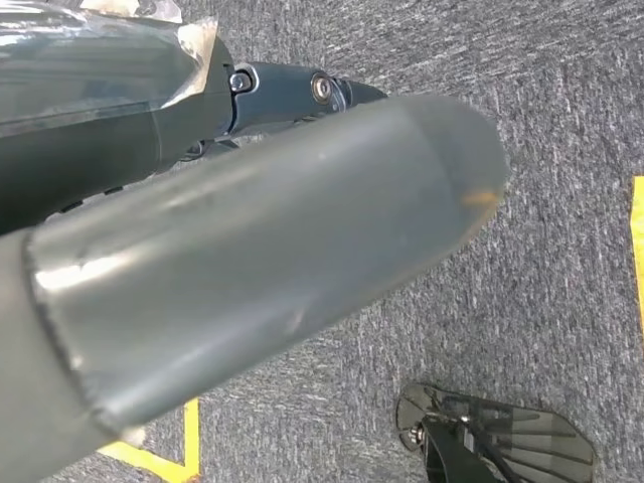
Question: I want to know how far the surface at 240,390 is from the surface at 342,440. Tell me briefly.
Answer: Straight line: 16.9 cm.

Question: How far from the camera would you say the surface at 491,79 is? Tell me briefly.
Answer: Its depth is about 44.5 cm.

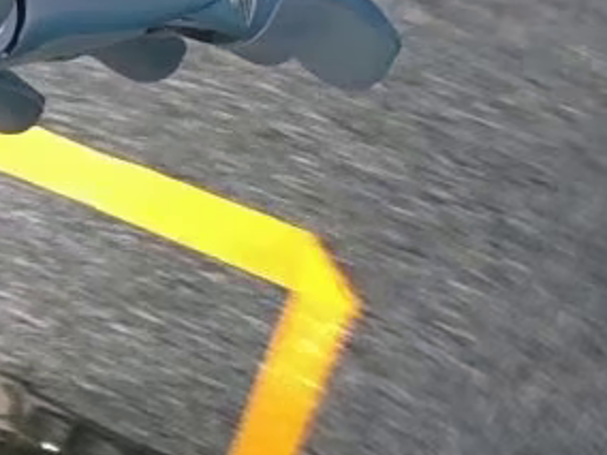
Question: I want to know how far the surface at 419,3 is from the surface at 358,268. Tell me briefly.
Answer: Straight line: 14.1 cm.

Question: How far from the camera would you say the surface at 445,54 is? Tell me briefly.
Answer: Its depth is about 49.8 cm.

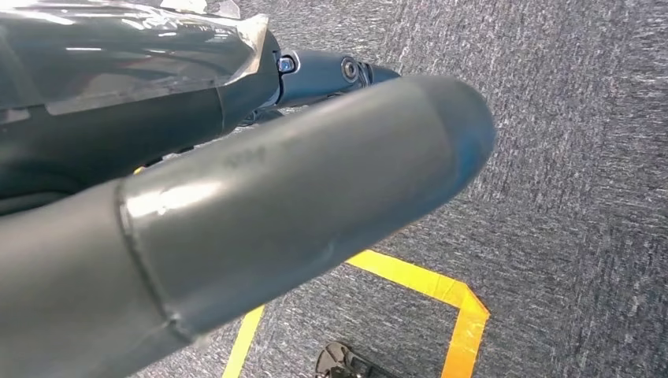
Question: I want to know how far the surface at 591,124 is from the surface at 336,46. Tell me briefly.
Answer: Straight line: 41.2 cm.

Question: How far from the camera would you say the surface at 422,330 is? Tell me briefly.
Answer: Its depth is about 46.2 cm.

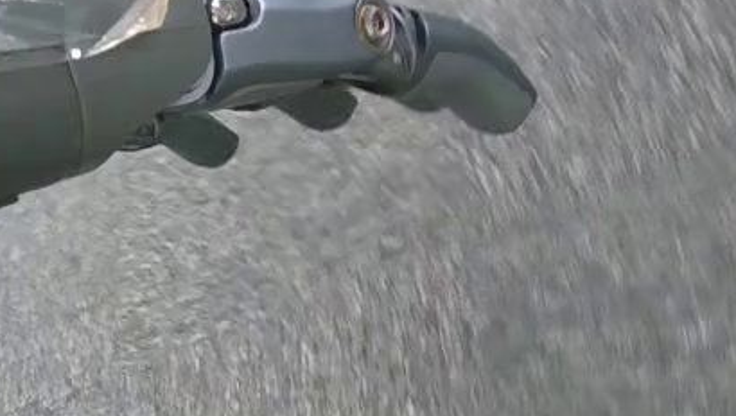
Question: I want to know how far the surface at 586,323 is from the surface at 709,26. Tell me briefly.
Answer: Straight line: 17.7 cm.

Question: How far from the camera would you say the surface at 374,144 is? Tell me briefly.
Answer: Its depth is about 55.1 cm.

